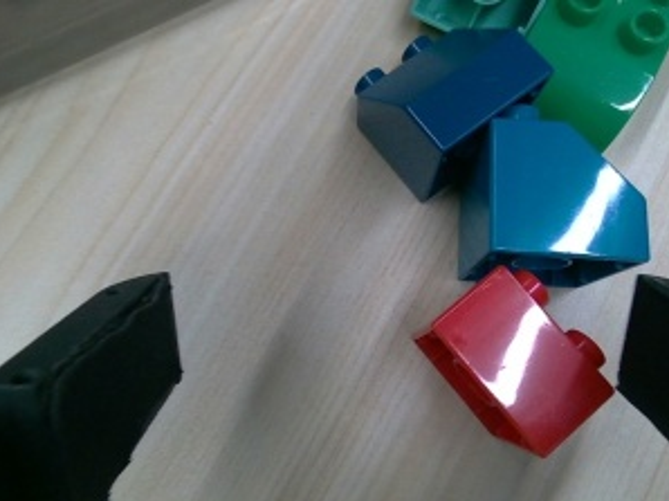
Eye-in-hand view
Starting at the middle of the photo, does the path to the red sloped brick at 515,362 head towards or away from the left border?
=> Away from
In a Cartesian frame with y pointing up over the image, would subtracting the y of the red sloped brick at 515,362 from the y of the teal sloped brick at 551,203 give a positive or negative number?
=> Positive
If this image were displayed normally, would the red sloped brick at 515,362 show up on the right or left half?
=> Right
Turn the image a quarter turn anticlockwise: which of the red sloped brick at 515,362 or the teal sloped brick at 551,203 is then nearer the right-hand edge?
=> The red sloped brick
